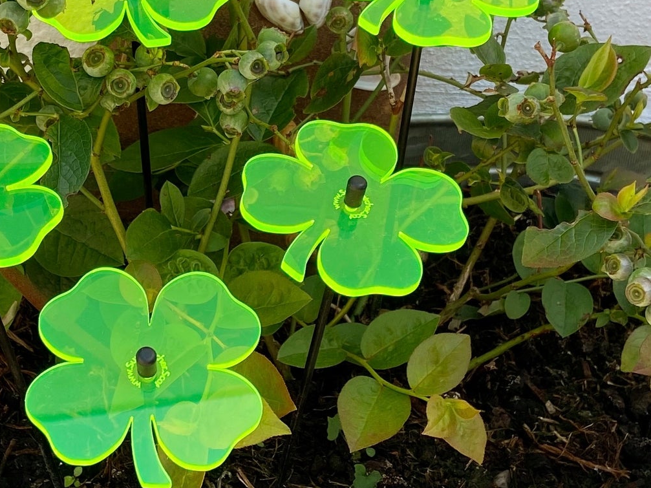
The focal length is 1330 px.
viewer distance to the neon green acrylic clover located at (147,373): 0.420 m
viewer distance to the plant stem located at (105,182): 0.505 m
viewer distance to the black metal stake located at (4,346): 0.480 m
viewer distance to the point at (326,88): 0.544 m
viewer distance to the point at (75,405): 0.432 m
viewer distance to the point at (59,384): 0.434 m
